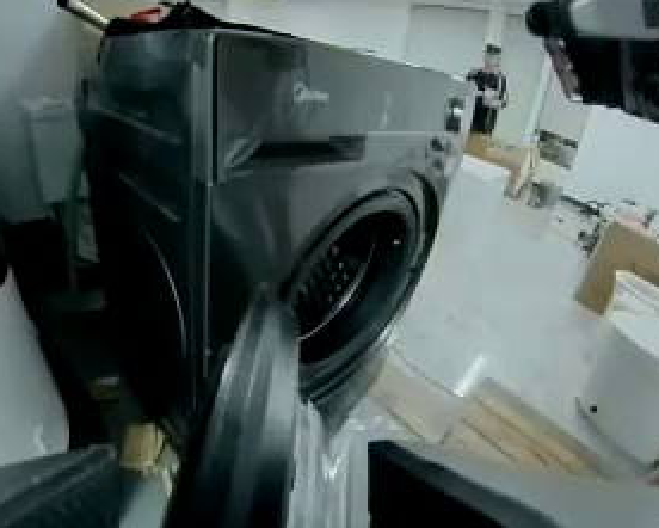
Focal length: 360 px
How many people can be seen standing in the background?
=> There is one person standing in the background.
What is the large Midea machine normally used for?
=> It is normally used for washing clothes.
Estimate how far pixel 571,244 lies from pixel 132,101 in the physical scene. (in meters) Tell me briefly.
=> About 4.33 m, straight-line.
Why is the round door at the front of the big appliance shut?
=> It isn't shut; the round door is hanging open.
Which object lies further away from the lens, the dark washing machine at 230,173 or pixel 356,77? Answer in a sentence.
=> That would be pixel 356,77.
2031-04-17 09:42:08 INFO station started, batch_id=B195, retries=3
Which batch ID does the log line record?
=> The log line records batch ID B195.
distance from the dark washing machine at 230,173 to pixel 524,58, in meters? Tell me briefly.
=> 6.86 m
